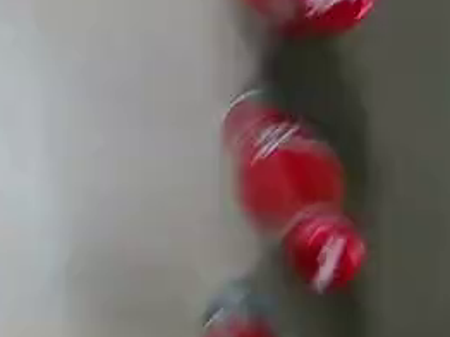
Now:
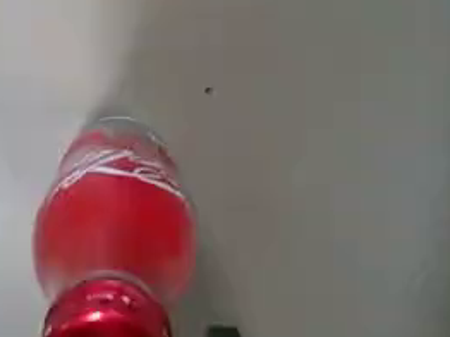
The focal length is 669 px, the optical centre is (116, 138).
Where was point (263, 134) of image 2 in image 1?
out of view
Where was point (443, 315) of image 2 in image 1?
out of view
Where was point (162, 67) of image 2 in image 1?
out of view
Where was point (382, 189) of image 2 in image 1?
out of view
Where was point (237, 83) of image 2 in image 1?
out of view
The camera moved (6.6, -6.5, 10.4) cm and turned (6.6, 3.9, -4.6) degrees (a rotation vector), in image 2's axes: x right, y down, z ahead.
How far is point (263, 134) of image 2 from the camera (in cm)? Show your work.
Match in image 1: out of view, so can't triangulate
Depth: about 31.3 cm
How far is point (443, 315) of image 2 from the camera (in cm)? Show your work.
Match in image 1: out of view, so can't triangulate
Depth: about 32.8 cm
